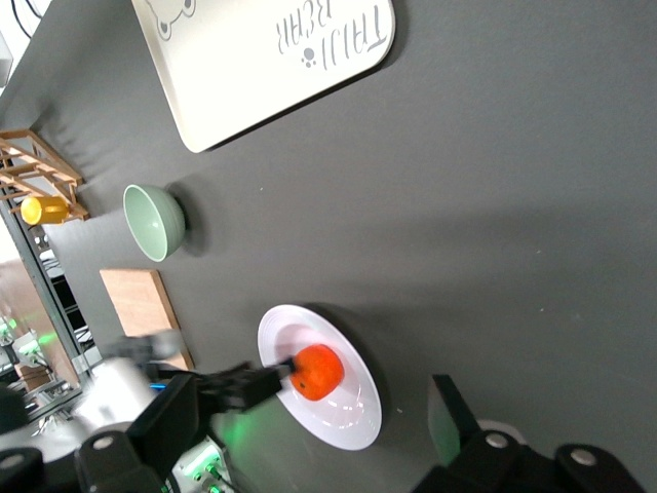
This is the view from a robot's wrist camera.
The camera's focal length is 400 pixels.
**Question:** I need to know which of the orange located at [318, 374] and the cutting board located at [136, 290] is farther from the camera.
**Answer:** the cutting board

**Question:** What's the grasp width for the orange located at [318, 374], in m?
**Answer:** Looks like 0.067 m.

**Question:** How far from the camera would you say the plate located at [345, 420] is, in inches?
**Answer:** The camera is 21.2 in from the plate located at [345, 420].

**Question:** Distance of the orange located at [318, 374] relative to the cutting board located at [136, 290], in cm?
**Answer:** Just about 61.0 cm.

